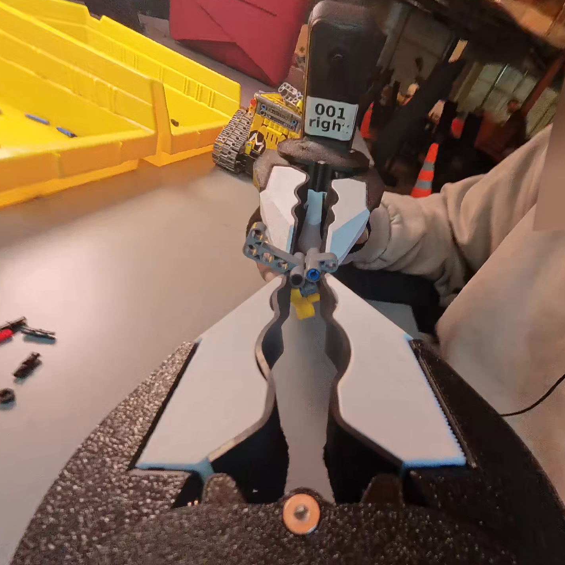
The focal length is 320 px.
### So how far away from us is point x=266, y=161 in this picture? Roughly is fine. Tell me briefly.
Relative to the camera, point x=266, y=161 sits at a depth of 238mm.

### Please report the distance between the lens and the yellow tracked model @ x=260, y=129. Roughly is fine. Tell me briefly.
The camera sees the yellow tracked model @ x=260, y=129 at a depth of 505mm.

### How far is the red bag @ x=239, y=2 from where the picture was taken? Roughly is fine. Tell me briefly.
Relative to the camera, the red bag @ x=239, y=2 sits at a depth of 868mm.

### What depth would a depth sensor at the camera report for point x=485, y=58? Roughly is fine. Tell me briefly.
The range from the camera to point x=485, y=58 is 4753mm.

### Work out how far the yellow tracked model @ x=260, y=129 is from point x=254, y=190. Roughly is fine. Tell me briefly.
Between the yellow tracked model @ x=260, y=129 and point x=254, y=190, the distance is 85mm.

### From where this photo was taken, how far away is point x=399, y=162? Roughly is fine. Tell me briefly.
The distance between the lens and point x=399, y=162 is 4158mm.

